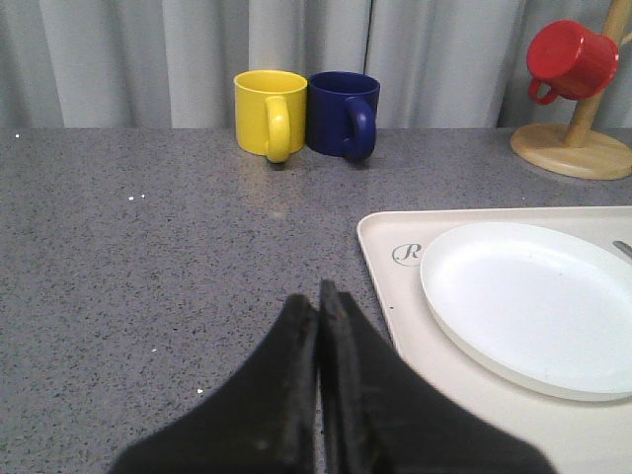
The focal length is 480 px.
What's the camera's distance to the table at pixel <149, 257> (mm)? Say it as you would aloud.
four hundred fourteen millimetres

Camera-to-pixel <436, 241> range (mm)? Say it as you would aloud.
four hundred twenty millimetres

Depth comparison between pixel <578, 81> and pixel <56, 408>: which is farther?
pixel <578, 81>

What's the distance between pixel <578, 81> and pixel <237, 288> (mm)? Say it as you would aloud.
four hundred twenty-three millimetres

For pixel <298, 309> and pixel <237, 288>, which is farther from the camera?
pixel <237, 288>

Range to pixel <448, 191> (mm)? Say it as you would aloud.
five hundred thirty-six millimetres

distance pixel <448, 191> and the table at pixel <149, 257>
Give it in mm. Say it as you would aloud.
three hundred twenty millimetres

